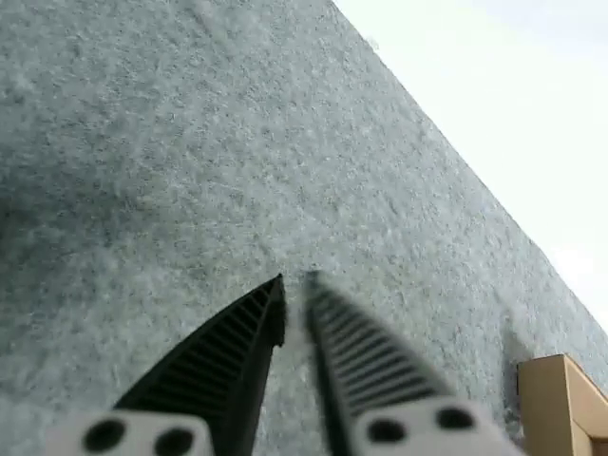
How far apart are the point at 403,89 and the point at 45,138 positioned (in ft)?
1.150

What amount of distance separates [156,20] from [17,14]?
7.3 centimetres

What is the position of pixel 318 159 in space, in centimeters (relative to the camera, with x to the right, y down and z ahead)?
(1.1, -4.9, 29.4)

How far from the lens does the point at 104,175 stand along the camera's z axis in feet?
0.608

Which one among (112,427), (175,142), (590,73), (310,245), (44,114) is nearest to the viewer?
(112,427)

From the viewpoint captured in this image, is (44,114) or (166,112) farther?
(166,112)

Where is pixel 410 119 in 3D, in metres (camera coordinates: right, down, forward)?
(0.106, -0.109, 0.423)

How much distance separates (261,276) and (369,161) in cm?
15.9

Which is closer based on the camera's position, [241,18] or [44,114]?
[44,114]

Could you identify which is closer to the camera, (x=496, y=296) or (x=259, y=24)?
(x=259, y=24)

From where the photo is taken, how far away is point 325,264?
25.8 centimetres

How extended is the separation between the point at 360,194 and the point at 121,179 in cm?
17.4

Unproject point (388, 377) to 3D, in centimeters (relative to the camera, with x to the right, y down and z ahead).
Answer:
(1.7, 3.0, 8.8)

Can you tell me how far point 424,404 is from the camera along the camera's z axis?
7.7 cm

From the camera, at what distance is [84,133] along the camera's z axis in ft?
0.610

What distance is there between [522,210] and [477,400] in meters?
0.286

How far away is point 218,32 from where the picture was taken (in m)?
0.272

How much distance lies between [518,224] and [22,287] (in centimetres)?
52.5

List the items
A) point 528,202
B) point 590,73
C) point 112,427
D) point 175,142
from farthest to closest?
1. point 528,202
2. point 590,73
3. point 175,142
4. point 112,427

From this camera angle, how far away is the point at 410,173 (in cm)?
38.0

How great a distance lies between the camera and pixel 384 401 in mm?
82

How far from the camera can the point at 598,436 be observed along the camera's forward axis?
1.388 feet

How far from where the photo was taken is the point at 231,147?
242 millimetres
